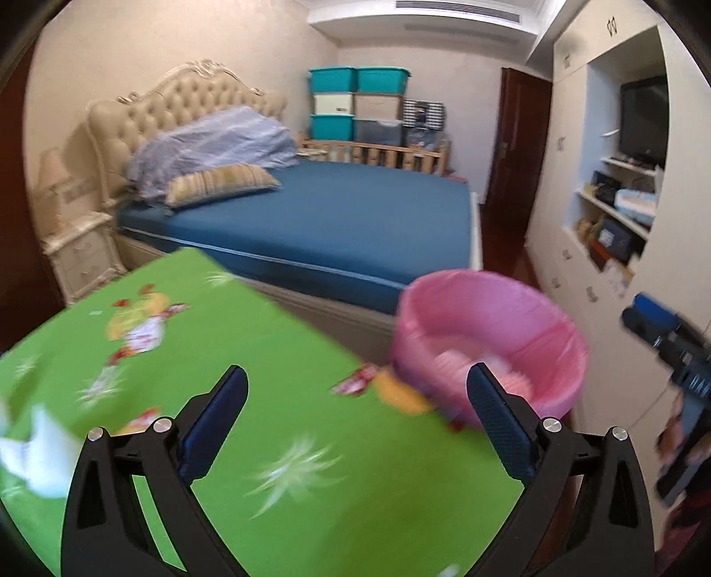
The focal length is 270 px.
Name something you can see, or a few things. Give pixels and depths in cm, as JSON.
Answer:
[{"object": "green tablecloth", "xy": [222, 333], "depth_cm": 25.9}]

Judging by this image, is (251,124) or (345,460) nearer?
(345,460)

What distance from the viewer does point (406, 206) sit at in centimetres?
111.3

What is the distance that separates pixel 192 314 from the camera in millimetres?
278

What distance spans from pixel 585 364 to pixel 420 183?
1580mm

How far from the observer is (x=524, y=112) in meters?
2.320

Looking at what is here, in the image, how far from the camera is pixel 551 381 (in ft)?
0.841

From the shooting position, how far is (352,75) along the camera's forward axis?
2.421 metres

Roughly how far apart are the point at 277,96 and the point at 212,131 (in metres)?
1.366

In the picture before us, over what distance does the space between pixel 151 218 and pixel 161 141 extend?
0.485m

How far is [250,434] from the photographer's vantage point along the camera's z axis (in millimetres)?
174

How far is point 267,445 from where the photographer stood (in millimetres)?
169

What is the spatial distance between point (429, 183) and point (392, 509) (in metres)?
1.741

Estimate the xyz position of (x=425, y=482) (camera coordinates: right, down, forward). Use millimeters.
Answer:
(46, 130, 152)

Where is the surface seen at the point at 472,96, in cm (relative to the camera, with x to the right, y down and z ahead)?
(149.0, -256.9, 266.0)

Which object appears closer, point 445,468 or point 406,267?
point 445,468

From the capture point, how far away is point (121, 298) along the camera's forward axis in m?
0.287

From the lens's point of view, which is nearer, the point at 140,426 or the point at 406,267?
the point at 140,426
